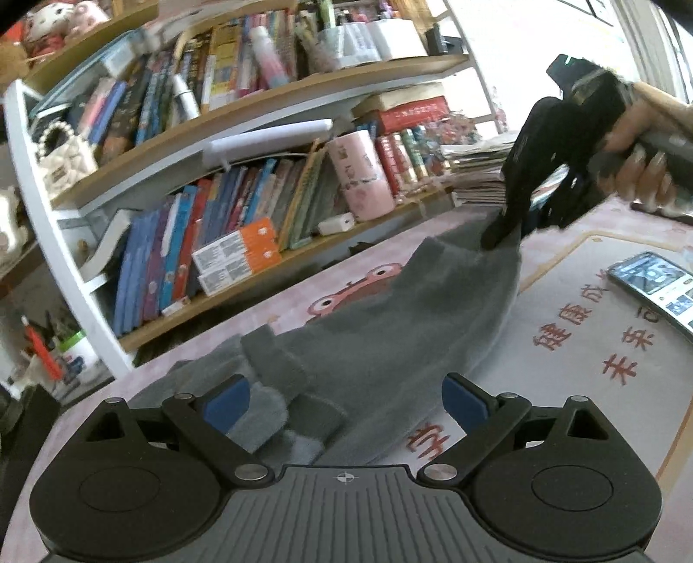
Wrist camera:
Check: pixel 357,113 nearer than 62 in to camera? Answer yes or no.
Yes.
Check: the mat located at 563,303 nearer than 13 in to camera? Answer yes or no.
Yes.
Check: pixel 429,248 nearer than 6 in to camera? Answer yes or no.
No.
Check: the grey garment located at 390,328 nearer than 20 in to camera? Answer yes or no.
Yes.
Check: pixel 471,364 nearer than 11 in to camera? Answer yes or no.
Yes.
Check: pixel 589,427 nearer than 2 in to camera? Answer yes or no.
No.
